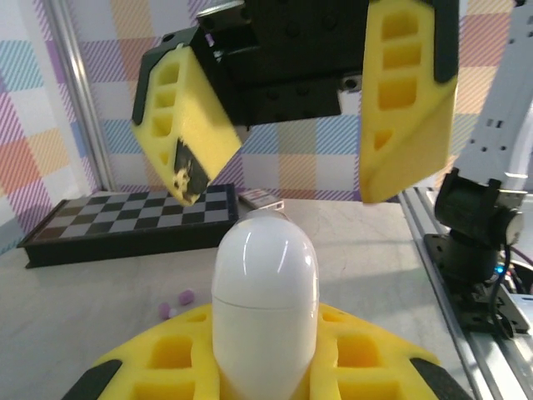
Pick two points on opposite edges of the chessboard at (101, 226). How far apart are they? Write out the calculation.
Real size ≈ 35.5 cm
Edges: (27, 235), (237, 212)
Size in the image = √((237 - 27)² + (235 - 212)²) = 211 px
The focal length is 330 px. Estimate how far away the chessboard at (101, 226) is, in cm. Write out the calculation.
Depth = focal length × real size / size in the image = 330 × 35.5 / 211 = 55.5 cm
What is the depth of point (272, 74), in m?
0.161
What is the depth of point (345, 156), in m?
0.737
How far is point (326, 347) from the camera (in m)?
0.064
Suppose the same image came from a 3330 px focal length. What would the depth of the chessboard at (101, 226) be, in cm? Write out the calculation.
Depth = focal length × real size / size in the image = 3330 × 35.5 / 211 = 560.3 cm
